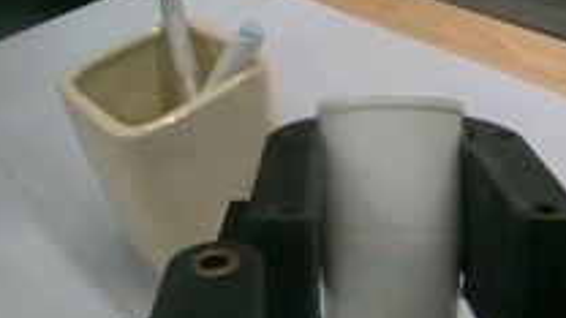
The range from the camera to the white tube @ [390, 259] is 9.0 cm.
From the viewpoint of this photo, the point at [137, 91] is 31.7 cm away.
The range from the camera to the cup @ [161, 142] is 24.8 cm.
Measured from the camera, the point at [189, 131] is 25.3 cm away.
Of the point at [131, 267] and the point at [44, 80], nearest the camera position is the point at [131, 267].
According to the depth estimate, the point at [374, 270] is 9.0 cm from the camera.
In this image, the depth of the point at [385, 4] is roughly 56.7 cm.
